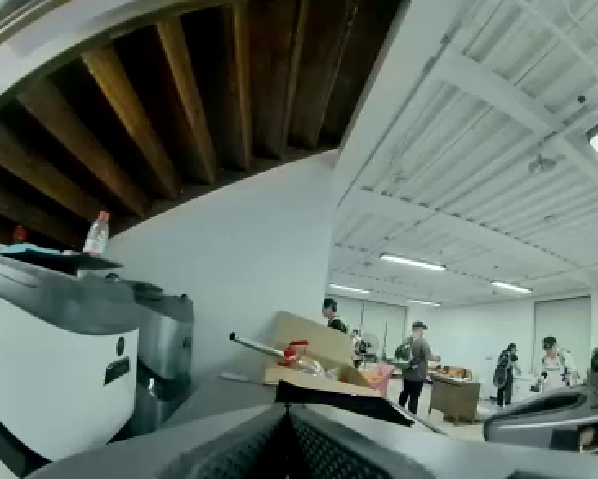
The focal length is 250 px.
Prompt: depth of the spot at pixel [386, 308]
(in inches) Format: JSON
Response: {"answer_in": 186}

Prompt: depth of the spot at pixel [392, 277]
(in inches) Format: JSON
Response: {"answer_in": 178}

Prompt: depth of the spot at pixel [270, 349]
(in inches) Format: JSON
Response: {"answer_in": 41}

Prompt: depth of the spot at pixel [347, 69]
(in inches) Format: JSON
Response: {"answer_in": 54}

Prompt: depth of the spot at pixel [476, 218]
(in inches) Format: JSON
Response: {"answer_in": 106}

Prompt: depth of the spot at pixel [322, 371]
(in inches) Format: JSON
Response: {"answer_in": 40}

